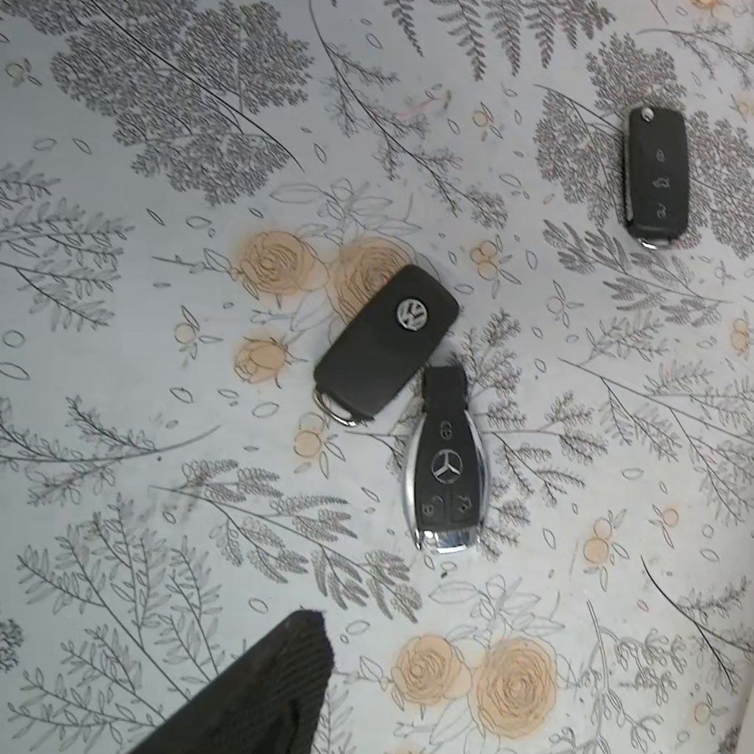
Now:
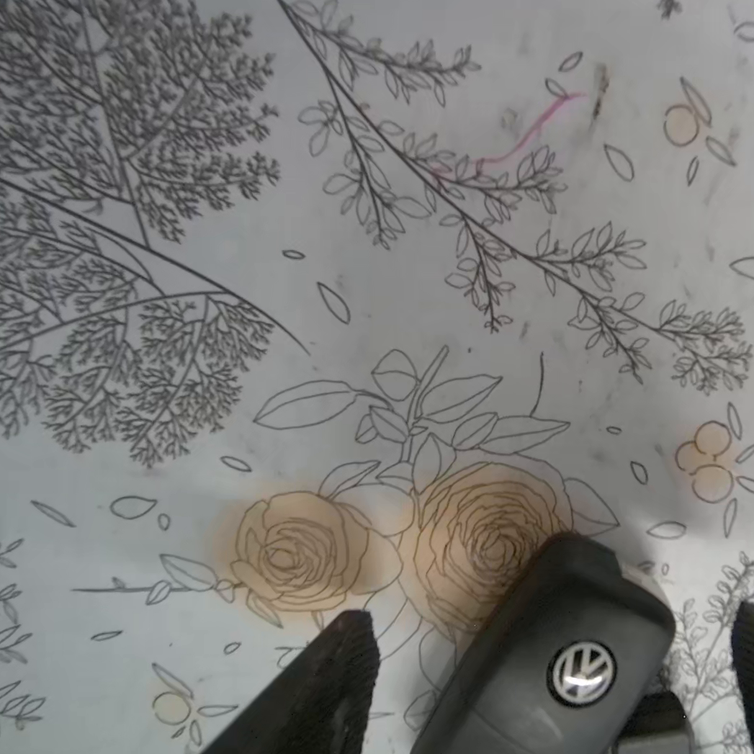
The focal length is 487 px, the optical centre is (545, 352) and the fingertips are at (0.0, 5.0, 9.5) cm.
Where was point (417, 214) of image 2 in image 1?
[364, 126]
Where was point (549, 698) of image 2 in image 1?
[394, 322]
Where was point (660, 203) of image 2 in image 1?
[469, 145]
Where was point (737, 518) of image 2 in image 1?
[499, 290]
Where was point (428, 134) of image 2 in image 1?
[374, 99]
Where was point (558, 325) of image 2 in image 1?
[420, 184]
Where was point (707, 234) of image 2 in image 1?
[489, 162]
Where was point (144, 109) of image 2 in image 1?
[255, 63]
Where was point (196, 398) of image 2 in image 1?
[245, 179]
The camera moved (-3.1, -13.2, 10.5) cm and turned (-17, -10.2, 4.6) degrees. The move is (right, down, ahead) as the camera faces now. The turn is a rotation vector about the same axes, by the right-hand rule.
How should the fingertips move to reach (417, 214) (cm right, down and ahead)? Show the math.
Match in image 1: (364, 126)
Lens distortion: small, but non-square pixels can throw off triangulation
Estimated depth ≈ 9.6 cm
Right of the camera = (x − centre x) × depth ÷ focal length = (417 − 545) × 9.6 ÷ 487 = -2.5 cm
Down from the camera = (y − centre y) × depth ÷ focal length = (214 − 352) × 9.6 ÷ 487 = -2.7 cm
From the fingertips = (right, down, depth) − fingertips = (-2.5, -2.7, 9.6) − (0.0, 5.0, 9.5) = (-2.5, -7.7, 0.1) cm
If I closed now, would that point be between the fingertips? no
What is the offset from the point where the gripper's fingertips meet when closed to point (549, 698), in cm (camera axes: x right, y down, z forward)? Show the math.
Match in image 1: (394, 322)
Lens distortion: small
With the camera's turn undone = (394, 322) rotated by (17, 10.2, -4.6) degrees = (471, 183)
Shift in y = 183 − 698 = -515 px
Pixels from centre = 183 − 352 = -169 px
Depth = (focal length × move down − pixels from centre × move ahead) ÷ shift = (487 × (-13.2) − (-169) × 10.5) ÷ (-515) = (-6428.4 − (-1774.5)) ÷ (-515) = -4653.9 ÷ (-515) = 9.0 cm
Right of the camera ≈ 0.1 cm
Down from the camera ≈ 6.0 cm
From the fingertips = (right, down, depth) − fingertips = (0.1, 6.0, 9.0) − (0.0, 5.0, 9.5) = (0.1, 1.0, -0.5) cm
If I closed now, would that point be between the fingertips? yes
